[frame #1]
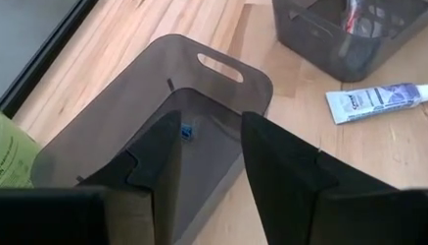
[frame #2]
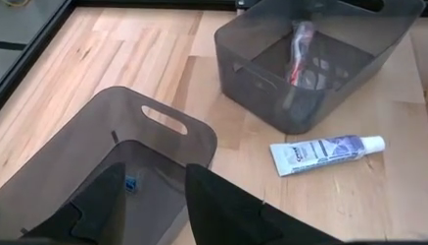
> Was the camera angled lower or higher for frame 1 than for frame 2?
Lower.
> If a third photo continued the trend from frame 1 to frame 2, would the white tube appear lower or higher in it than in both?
Lower.
